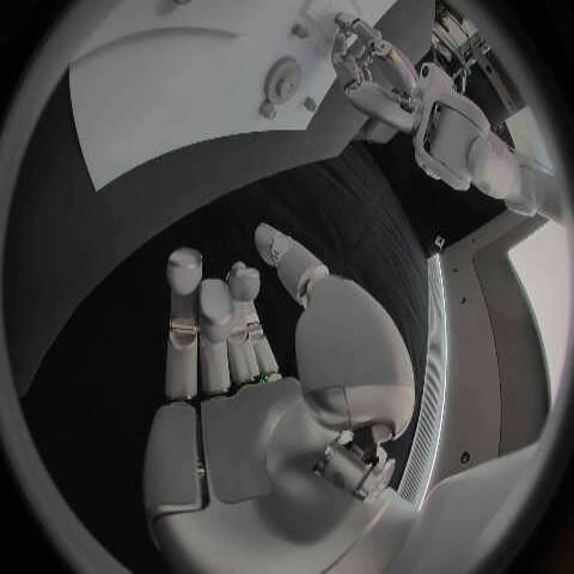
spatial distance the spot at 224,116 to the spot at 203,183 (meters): 0.11
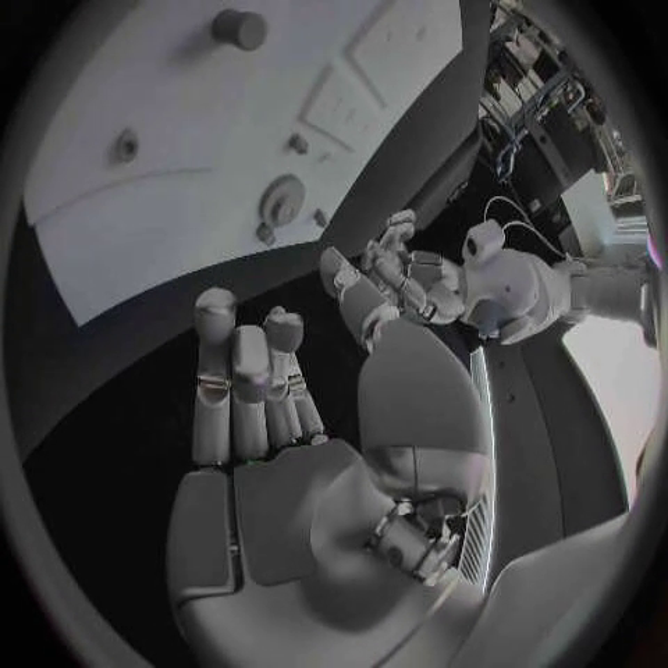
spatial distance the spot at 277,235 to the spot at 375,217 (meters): 0.39
